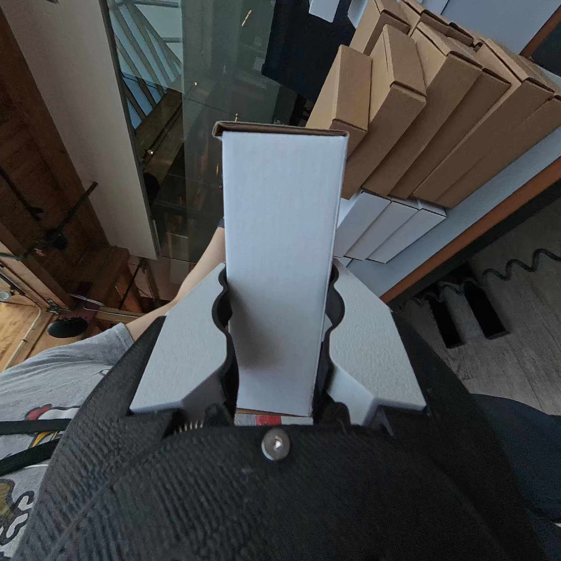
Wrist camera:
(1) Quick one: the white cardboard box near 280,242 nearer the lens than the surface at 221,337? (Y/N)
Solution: N
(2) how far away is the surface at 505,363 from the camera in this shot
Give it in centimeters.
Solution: 88.2 cm
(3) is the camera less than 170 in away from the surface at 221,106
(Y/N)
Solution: Y
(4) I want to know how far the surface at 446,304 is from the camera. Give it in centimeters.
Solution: 115.2 cm
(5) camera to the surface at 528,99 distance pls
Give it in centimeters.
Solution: 24.6 cm
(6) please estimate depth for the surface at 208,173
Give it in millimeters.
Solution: 3040 mm
